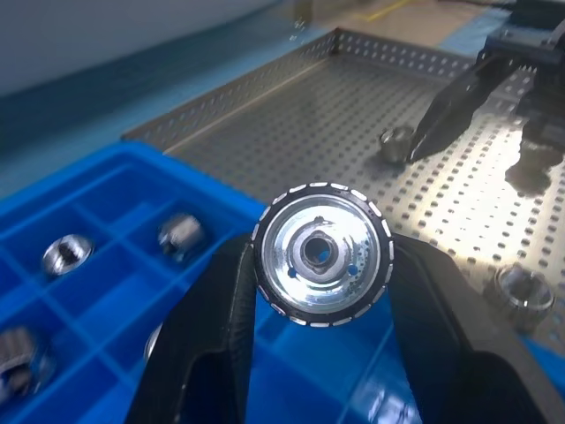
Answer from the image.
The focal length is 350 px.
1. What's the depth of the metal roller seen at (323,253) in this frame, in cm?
10.2 cm
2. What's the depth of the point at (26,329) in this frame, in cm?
18.2 cm
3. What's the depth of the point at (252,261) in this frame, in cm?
9.7 cm
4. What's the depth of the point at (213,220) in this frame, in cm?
23.5 cm
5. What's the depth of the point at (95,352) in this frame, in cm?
16.7 cm
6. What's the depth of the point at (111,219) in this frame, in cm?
26.2 cm
